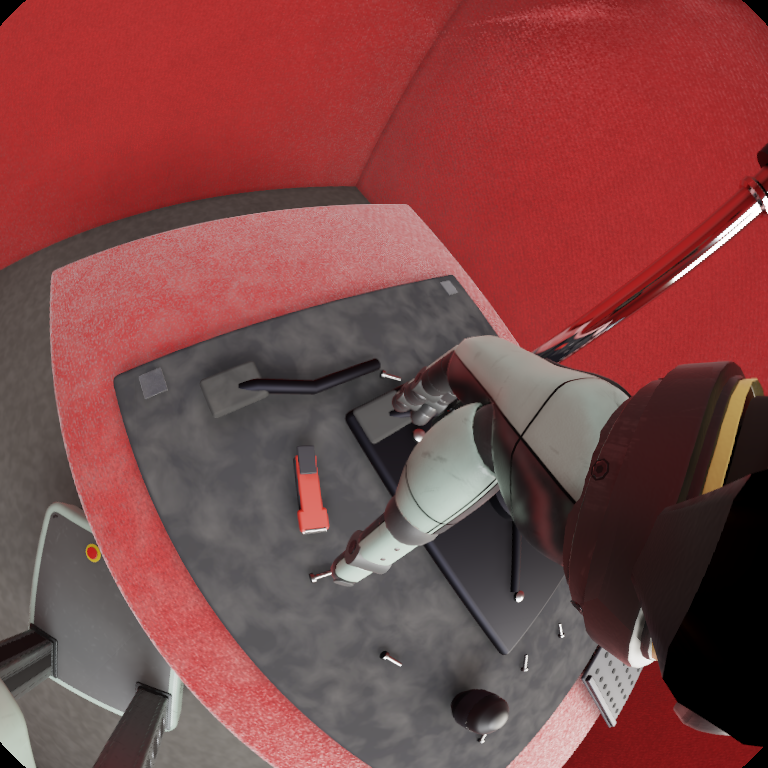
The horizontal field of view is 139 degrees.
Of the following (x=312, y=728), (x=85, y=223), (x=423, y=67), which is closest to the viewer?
(x=312, y=728)

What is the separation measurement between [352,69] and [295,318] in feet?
5.561

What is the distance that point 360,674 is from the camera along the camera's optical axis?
28.7 centimetres

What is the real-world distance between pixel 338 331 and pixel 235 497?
296 millimetres

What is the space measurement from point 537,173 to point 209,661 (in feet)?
6.007

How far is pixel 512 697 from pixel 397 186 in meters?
2.321

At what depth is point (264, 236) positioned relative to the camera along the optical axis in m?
0.553

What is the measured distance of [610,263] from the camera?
1051mm

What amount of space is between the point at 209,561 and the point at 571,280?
157.6 cm

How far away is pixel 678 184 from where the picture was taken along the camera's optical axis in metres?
0.663

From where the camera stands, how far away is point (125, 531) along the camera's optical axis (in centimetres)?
26.8

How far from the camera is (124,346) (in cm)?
35.7

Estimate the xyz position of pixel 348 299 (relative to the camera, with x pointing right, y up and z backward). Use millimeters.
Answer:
(-62, 148, -540)

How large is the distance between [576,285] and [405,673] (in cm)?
151.1

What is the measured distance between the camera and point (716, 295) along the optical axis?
2.339 feet

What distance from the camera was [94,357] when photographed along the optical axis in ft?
1.073

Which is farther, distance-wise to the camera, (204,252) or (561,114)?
(561,114)

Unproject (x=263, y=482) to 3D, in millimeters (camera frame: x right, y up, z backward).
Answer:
(-148, -121, -358)

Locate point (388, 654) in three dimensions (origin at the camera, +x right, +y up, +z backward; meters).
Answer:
(0.006, -0.349, -0.304)

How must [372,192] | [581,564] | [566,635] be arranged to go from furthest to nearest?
[372,192] → [566,635] → [581,564]

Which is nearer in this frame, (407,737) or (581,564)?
(581,564)

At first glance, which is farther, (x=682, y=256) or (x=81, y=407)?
(x=81, y=407)

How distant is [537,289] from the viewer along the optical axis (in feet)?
4.536
